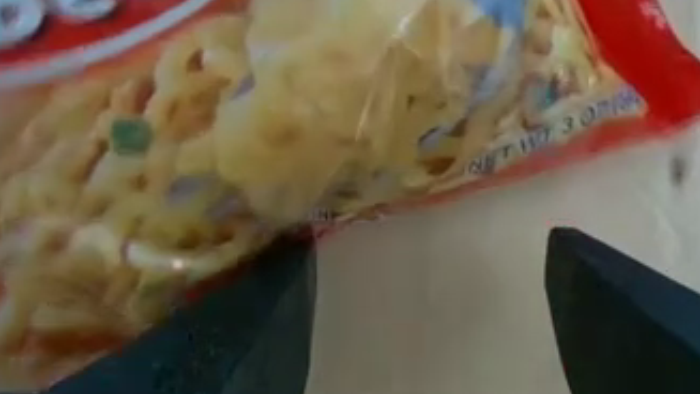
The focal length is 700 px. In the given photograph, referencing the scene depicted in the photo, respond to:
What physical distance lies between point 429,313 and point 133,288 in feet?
0.181

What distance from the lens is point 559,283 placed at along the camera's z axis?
100 mm

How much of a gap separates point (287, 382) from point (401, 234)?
0.144 ft

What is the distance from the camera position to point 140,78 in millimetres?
84

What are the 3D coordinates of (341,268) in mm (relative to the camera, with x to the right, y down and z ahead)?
(-1, 12, 125)

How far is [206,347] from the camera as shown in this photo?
0.227 ft

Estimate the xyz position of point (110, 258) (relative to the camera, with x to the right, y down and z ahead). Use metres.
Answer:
(-0.030, 0.007, 0.087)

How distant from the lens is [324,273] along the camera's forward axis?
125 mm

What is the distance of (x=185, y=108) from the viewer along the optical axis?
0.084 metres

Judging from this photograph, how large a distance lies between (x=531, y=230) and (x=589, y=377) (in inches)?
1.52

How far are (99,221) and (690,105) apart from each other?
0.346 ft

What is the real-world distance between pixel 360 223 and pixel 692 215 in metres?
0.060

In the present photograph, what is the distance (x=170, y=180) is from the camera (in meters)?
0.086

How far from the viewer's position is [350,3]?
80 mm

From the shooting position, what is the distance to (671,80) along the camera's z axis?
128 millimetres

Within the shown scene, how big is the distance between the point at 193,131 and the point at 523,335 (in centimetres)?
7.0

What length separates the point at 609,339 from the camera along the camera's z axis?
0.276ft

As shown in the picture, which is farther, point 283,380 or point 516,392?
point 516,392

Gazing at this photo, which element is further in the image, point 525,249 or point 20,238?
point 525,249

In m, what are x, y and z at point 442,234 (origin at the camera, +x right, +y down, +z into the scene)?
(0.016, 0.006, 0.125)
